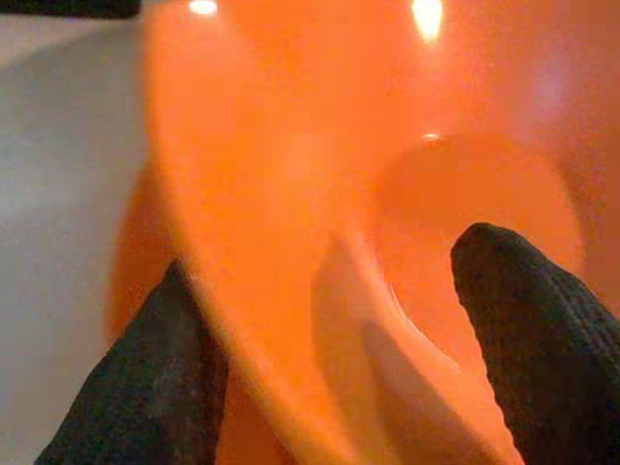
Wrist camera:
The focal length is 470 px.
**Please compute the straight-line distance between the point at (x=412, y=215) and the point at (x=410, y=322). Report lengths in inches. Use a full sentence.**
Taking depth into account, the point at (x=412, y=215) and the point at (x=410, y=322) are 1.5 in apart.

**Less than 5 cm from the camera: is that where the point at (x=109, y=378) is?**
No.

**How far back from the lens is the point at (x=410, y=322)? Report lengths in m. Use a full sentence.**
From where the picture was taken, the point at (x=410, y=322) is about 0.133 m away.

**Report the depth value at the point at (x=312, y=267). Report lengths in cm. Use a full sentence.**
The point at (x=312, y=267) is at a depth of 11.3 cm.

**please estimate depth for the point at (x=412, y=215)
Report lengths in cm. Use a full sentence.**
The distance from the camera to the point at (x=412, y=215) is 15.4 cm.

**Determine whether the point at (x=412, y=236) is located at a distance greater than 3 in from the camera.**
Yes.

